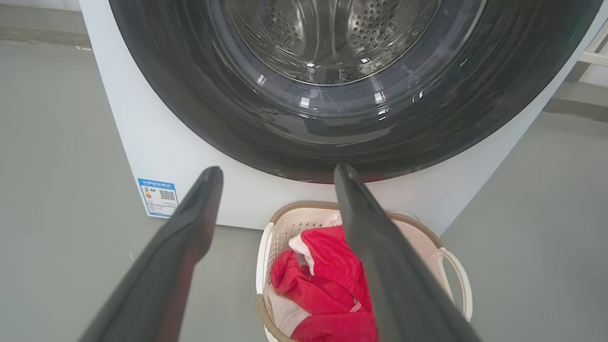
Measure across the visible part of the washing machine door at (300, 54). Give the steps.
Actual size ≈ 49.3 cm
Opposite edges: (131, 54), (570, 54)
Apparent size = 570 - 131 = 439 px
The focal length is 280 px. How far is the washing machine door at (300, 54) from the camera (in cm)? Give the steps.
Distance from the camera = focal length × actual size / apparent size = 280 × 49.3 / 439 = 31.4 cm
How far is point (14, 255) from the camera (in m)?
0.547
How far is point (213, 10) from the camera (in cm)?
34.6
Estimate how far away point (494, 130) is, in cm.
36.0
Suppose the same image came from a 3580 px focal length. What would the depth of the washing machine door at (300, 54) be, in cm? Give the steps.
Distance from the camera = focal length × actual size / apparent size = 3580 × 49.3 / 439 = 402.0 cm
